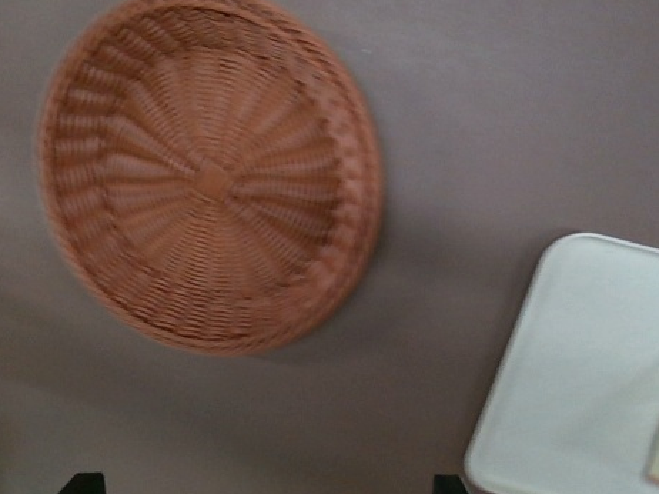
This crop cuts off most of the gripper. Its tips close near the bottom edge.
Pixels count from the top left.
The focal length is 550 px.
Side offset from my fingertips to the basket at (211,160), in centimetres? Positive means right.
-7.6
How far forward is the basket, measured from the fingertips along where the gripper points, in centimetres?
34.5
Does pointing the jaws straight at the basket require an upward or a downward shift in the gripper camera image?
up
